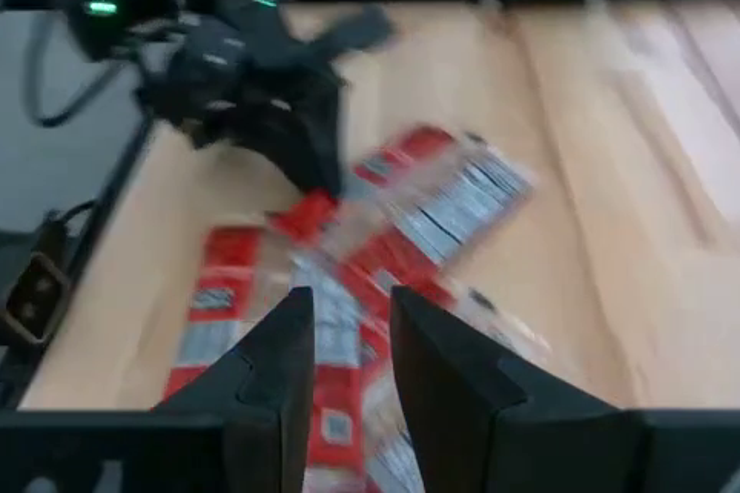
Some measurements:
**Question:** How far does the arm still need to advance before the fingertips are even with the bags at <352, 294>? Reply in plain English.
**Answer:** 16.9 cm ahead.

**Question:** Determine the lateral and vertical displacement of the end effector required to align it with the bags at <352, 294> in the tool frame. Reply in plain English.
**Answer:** Shift 1.4 cm right and 9.2 cm down.

